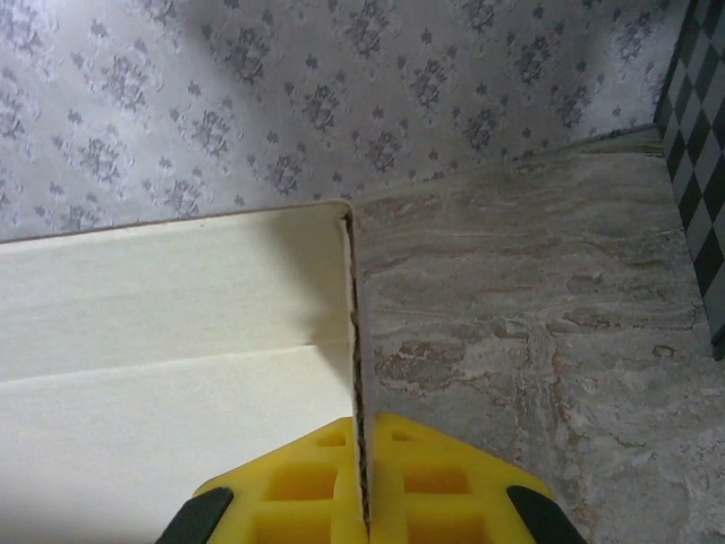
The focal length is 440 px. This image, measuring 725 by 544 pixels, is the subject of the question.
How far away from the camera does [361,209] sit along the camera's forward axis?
0.489 m

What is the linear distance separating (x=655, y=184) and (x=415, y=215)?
0.245 metres

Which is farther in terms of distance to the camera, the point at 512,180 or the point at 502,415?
the point at 512,180

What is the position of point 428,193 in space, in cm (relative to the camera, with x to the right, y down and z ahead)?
(7.2, -8.8, 49.2)

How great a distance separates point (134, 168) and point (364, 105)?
25.0cm

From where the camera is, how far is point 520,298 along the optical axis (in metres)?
0.366

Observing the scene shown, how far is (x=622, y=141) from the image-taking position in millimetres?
512

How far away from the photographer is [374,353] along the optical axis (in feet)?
1.141

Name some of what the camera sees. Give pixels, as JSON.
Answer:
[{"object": "thin upright wall", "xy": [357, 341]}]

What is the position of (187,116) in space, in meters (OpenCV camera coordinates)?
(-0.176, -0.156, 0.437)

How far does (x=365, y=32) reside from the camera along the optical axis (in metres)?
0.419

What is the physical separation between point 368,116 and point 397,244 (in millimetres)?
147

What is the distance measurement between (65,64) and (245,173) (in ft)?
0.602

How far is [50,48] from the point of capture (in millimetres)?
379

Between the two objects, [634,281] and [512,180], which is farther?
[512,180]

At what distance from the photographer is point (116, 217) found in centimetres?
49.1

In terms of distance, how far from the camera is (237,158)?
475mm
